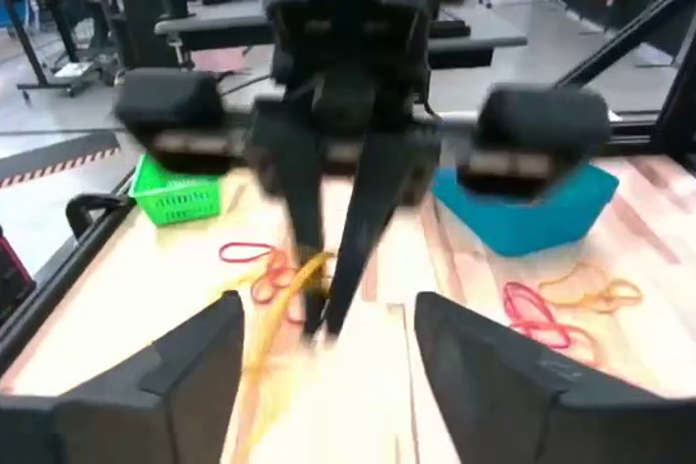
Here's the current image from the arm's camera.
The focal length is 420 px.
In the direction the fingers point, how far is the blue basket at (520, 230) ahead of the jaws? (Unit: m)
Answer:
Something like 0.283 m.
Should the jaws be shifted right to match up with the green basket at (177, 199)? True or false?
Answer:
False.
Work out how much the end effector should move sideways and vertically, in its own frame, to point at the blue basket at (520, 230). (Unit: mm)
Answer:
The sideways and vertical offset from the gripper's axis to the blue basket at (520, 230) is 207 mm to the right and 76 mm down.
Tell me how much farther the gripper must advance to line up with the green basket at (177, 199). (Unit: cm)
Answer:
About 40.3 cm along the axis.
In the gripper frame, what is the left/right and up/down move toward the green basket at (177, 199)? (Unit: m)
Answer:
You'd move 0.155 m to the left and 0.078 m down.
